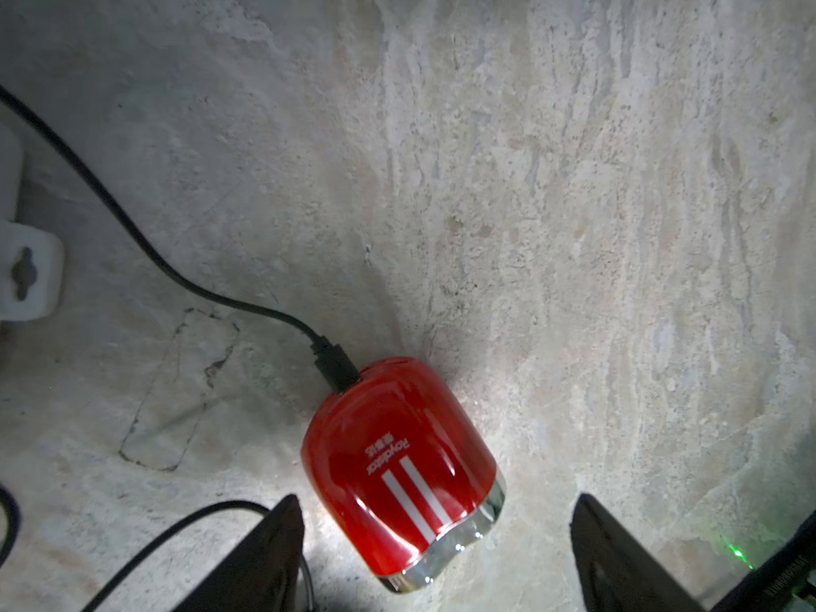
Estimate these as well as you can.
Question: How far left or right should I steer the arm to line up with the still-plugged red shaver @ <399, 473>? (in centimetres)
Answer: 1.2cm to the left

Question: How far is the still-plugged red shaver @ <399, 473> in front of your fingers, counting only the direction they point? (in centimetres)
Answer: ~1.2cm

